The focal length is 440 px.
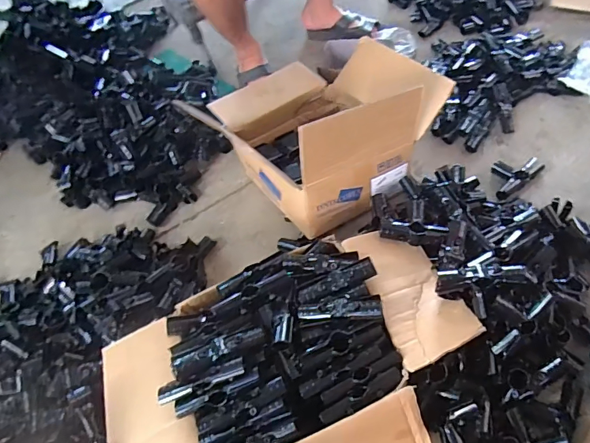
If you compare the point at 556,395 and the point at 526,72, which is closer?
the point at 556,395

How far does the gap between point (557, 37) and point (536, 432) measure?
1.147m

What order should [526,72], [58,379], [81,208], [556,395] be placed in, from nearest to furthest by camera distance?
[556,395] → [58,379] → [526,72] → [81,208]

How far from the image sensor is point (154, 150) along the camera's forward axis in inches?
46.22

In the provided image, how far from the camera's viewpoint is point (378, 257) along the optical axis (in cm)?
75.1

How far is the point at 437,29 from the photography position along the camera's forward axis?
135.2 cm

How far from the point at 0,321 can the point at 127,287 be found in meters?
0.257

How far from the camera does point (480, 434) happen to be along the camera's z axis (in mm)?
634

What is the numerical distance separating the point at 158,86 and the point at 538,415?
1.234m

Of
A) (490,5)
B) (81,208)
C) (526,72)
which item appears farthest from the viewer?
(490,5)

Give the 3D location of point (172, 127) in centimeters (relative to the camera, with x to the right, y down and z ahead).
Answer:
(-30.4, -23.9, 118.4)

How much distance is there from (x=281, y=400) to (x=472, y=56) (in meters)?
1.038

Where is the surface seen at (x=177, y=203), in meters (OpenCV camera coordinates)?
(-0.278, -0.043, 1.121)

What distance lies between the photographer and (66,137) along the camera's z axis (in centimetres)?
132.9

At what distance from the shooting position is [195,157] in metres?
1.178

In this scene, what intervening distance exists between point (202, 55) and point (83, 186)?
1.930 ft

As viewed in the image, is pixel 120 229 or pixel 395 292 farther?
pixel 120 229

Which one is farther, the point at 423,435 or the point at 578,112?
the point at 578,112

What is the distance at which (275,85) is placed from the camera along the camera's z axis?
113.0 cm

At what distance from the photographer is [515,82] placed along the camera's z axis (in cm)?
110.3

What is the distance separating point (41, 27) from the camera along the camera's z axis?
141.8 cm

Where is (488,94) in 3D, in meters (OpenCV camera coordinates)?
(0.505, -0.328, 1.082)

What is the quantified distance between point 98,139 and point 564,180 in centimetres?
114.2
